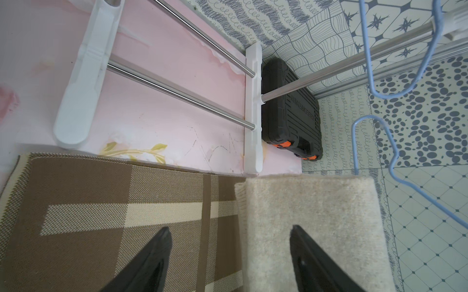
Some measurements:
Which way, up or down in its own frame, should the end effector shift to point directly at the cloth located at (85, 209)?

down

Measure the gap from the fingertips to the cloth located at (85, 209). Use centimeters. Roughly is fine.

23

